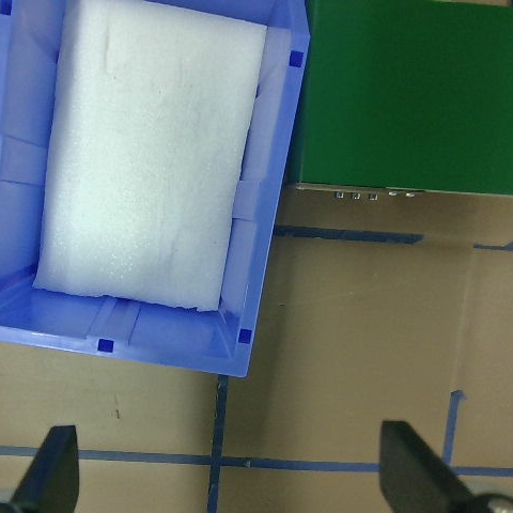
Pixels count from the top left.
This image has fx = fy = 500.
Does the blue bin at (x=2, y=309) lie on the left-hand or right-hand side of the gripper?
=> That's left.
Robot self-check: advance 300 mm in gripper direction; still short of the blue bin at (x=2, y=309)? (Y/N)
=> N.
